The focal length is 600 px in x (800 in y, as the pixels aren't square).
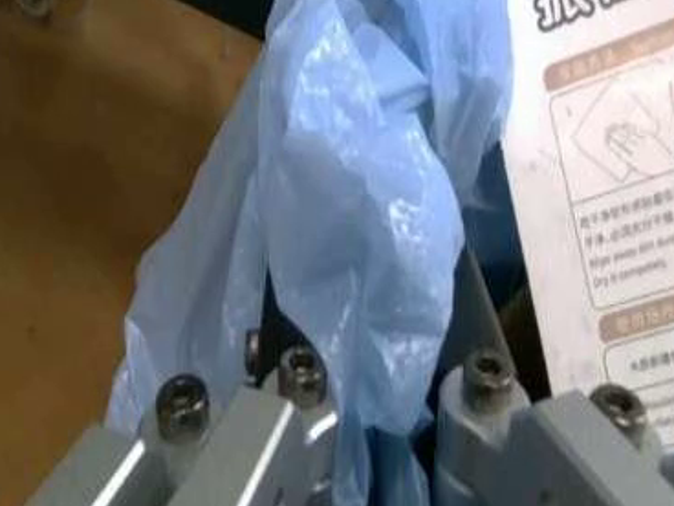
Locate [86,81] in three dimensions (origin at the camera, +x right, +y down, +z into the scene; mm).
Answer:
(-521, -268, 1203)

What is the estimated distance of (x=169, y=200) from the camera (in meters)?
1.158

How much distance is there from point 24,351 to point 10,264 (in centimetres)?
12.2

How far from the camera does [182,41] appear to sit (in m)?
1.418

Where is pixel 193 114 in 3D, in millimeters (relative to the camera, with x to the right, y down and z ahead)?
(-323, -233, 1312)

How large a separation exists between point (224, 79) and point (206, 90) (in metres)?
0.071

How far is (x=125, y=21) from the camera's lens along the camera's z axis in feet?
4.427

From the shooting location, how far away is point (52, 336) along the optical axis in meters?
0.914

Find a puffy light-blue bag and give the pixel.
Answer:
(352,186)

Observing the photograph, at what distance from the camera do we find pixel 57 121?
43.96 inches

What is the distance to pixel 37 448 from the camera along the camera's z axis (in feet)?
2.713

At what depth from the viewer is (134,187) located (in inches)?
44.59

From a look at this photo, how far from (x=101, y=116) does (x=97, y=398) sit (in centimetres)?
48.0

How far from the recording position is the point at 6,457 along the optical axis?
80.3 cm
